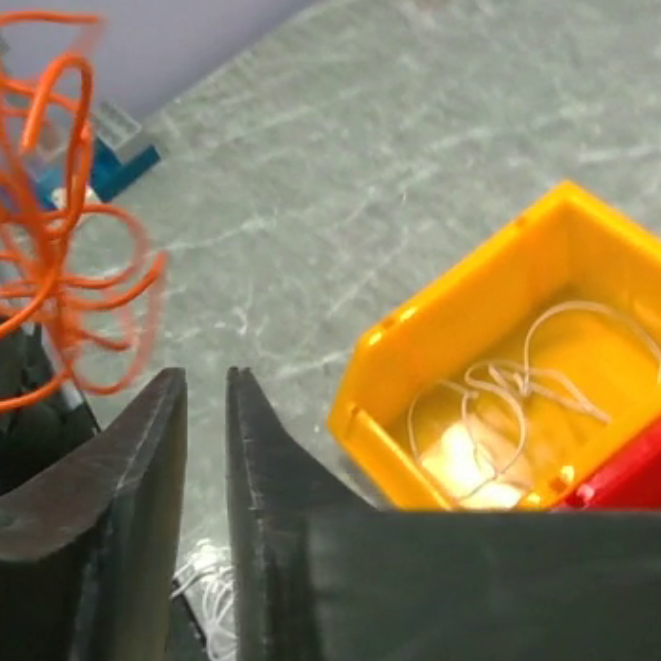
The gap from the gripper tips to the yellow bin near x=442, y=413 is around 0.31m.
